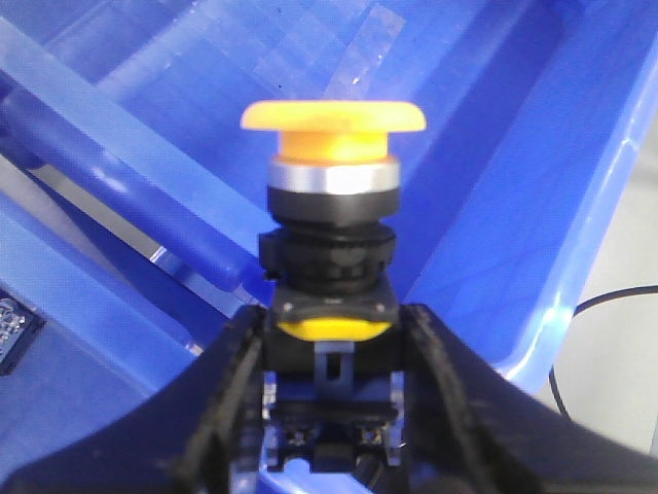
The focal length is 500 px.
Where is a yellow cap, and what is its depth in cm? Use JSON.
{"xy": [323, 133], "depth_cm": 9.5}
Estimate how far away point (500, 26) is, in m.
0.47
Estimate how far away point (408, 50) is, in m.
0.43
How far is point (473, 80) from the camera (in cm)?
44.0
